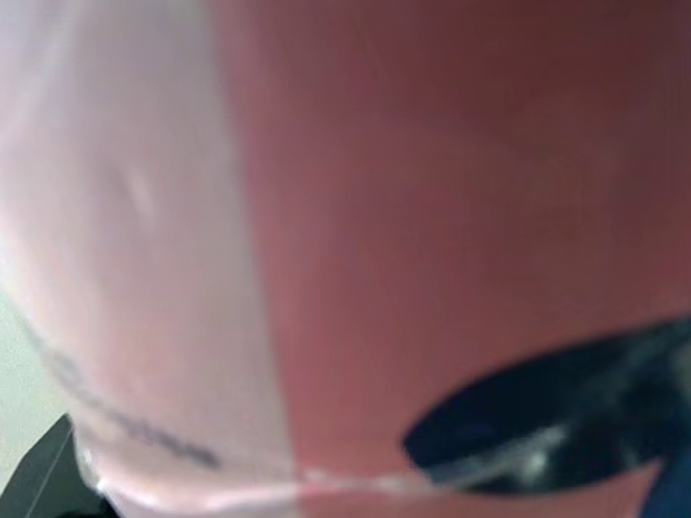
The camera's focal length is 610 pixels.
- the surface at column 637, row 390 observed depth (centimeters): 6.9
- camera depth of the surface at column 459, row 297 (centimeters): 7.7
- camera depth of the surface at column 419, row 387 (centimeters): 6.7
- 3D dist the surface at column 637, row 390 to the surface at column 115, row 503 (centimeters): 5.9
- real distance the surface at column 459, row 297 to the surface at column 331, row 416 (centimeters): 2.3
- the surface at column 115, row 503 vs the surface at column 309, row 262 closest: surface at column 115, row 503
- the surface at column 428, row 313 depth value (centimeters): 7.6
